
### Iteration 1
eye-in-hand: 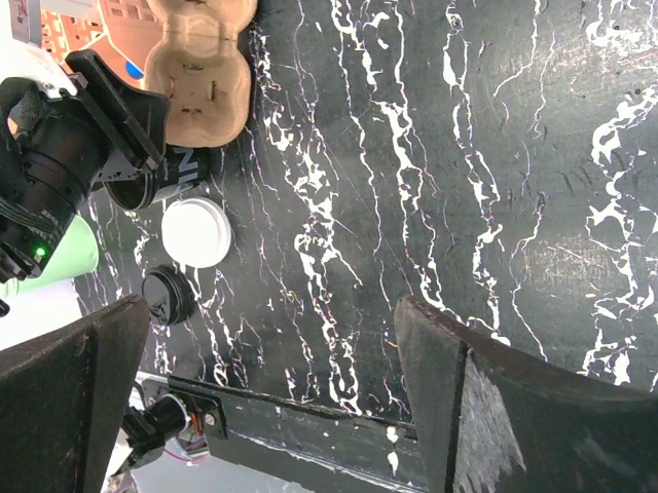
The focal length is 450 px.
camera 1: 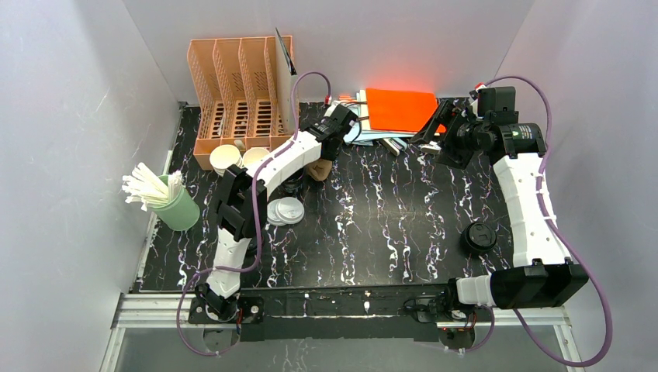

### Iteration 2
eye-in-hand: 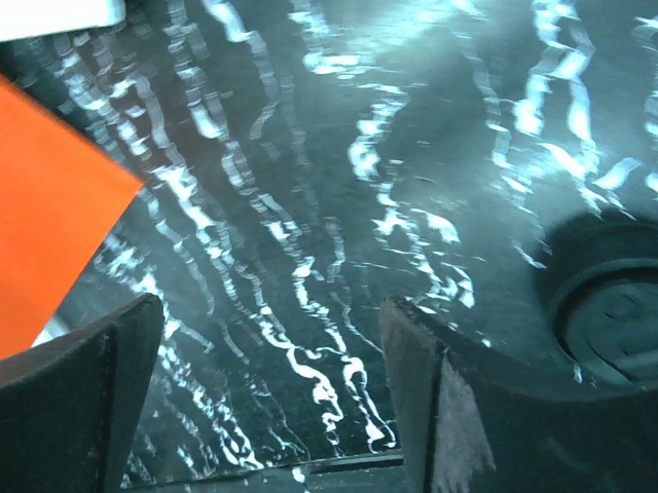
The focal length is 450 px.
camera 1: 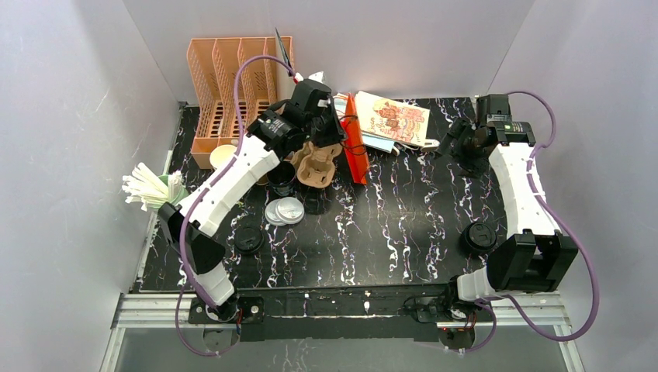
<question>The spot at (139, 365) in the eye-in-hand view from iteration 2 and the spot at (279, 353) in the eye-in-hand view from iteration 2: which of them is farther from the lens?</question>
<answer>The spot at (279, 353) in the eye-in-hand view from iteration 2.</answer>
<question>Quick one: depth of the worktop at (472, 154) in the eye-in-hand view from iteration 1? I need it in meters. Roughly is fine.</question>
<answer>Around 0.38 meters.</answer>
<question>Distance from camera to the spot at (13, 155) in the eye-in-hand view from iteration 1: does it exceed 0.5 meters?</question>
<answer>Nope.</answer>
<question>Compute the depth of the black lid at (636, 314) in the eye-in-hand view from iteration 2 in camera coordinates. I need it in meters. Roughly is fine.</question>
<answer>Around 0.26 meters.</answer>
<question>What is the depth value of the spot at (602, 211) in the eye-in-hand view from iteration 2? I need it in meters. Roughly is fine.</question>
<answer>Around 0.30 meters.</answer>
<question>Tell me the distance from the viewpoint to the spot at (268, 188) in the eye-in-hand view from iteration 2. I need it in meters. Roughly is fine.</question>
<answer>Around 0.35 meters.</answer>
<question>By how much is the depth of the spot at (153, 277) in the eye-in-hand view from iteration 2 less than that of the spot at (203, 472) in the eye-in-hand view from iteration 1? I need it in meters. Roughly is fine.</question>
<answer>0.32 meters.</answer>
